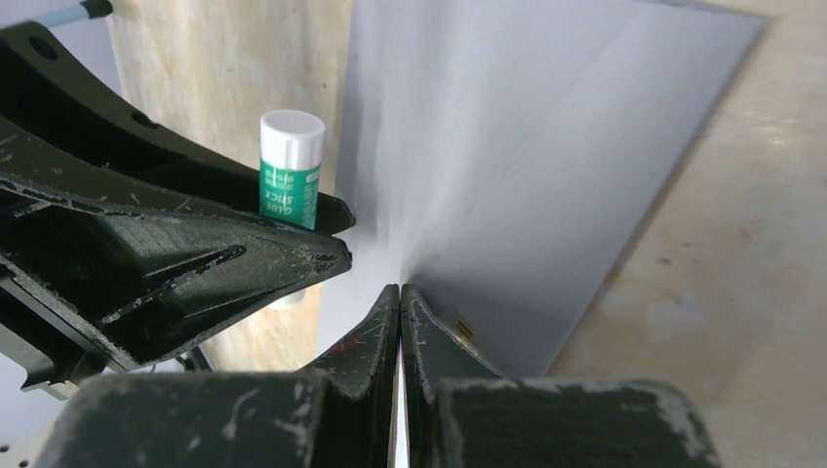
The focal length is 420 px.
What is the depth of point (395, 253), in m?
0.157
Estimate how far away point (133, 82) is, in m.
0.470
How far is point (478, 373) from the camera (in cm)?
7.6
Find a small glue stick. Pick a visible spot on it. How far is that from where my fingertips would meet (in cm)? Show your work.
Where the fingertips would meet: pixel (402, 295), depth ≈ 14.9 cm
Small glue stick: pixel (291, 127), depth ≈ 12.7 cm
Ahead = object depth - fingertip depth = 12.7 - 14.9 = -2.2 cm
Right of the fingertips ≈ -3.3 cm
Down from the fingertips ≈ -5.4 cm
Straight-line distance = √(ahead² + right² + down²) = √((-2.2)² + (-3.3)² + (-5.4)²) = 6.7 cm
